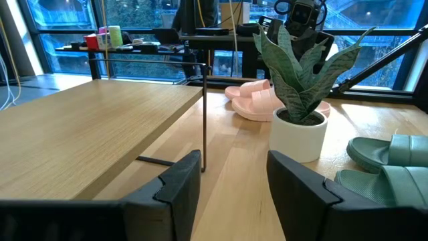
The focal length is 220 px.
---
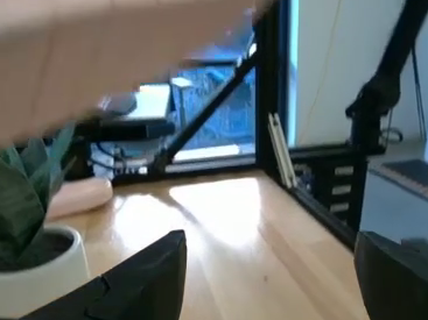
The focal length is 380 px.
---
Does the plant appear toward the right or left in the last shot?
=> Left
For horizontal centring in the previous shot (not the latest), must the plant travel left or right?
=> Left
